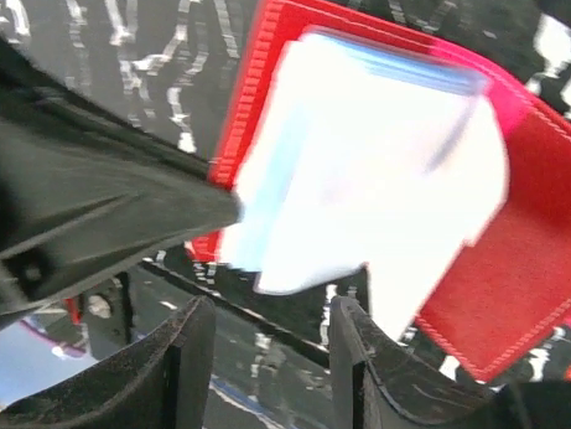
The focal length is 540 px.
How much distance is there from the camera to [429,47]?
7.34 inches

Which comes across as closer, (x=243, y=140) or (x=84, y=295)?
(x=243, y=140)

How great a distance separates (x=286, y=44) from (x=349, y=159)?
42 millimetres

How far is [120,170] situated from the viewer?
0.172 meters

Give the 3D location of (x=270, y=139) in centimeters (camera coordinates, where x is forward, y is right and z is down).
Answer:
(18.0, -0.5, -2.5)

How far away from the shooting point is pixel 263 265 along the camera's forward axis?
0.679ft

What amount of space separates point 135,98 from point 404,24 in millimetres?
158

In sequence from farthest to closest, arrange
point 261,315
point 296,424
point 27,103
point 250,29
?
point 296,424
point 261,315
point 250,29
point 27,103

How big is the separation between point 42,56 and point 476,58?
259mm

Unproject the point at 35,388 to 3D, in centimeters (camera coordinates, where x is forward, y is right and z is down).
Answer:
(57.0, -26.9, 18.7)

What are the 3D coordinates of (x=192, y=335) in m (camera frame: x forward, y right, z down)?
(0.114, -0.020, 0.026)

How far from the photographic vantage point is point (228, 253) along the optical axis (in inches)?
8.15

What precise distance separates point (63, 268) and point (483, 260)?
6.10 inches

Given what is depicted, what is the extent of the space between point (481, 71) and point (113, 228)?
13.6 cm

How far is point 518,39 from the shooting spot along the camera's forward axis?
178mm

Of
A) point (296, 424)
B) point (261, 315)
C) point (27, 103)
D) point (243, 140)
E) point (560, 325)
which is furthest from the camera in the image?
point (296, 424)

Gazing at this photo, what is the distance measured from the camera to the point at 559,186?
0.597 feet

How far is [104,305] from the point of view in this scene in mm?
399

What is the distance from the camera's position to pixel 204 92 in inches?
10.45

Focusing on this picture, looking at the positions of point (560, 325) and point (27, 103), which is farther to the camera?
point (560, 325)

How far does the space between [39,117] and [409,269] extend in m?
0.136

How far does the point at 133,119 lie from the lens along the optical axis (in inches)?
11.95

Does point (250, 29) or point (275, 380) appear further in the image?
point (275, 380)
